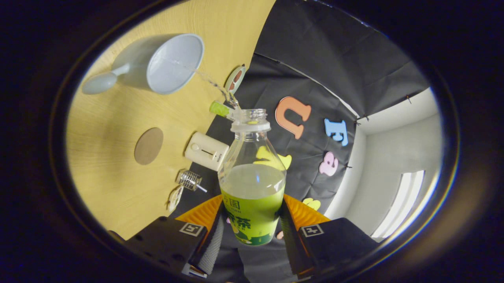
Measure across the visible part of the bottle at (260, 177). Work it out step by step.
Physical size ≈ 5.7 cm
Edge pixels: (218, 177), (285, 177)
Size in the image = 285 − 218 = 67 px
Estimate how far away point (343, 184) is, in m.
1.240
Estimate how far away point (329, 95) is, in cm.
95.8
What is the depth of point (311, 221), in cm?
7.8
